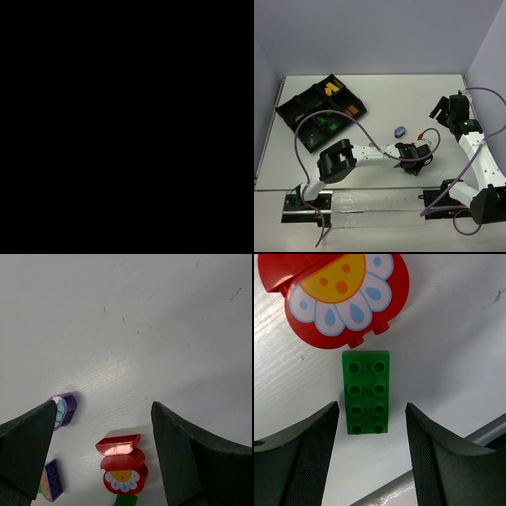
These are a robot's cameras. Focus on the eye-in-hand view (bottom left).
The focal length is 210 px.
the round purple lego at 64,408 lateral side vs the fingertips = left
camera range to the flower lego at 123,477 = 11.8in
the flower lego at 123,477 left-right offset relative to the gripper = right: 1.0in
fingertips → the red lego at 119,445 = 6.7in
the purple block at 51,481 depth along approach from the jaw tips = 0.5in
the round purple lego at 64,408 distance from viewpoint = 13.0in
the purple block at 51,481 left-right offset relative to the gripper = left: 3.8in
